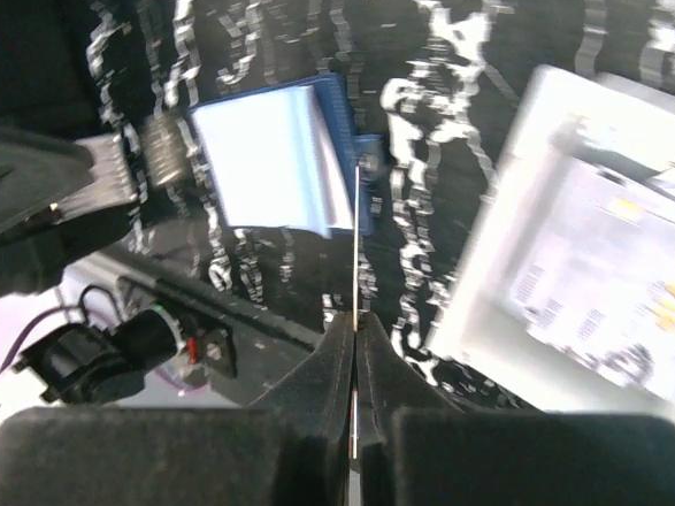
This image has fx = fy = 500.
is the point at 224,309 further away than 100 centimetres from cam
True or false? false
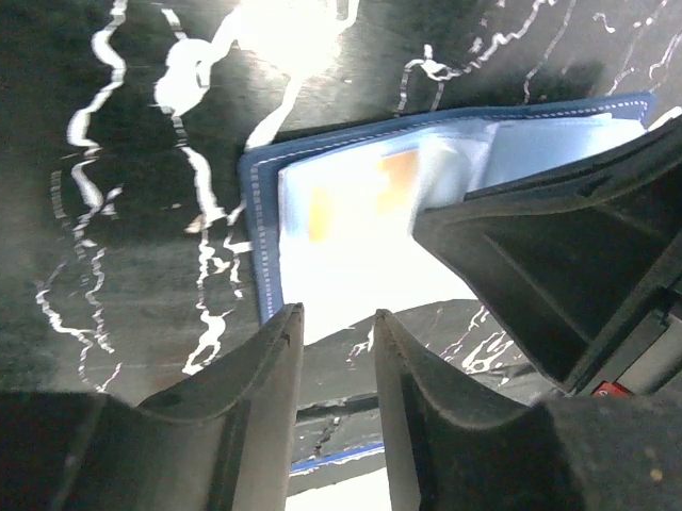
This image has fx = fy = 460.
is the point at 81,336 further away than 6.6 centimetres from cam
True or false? true
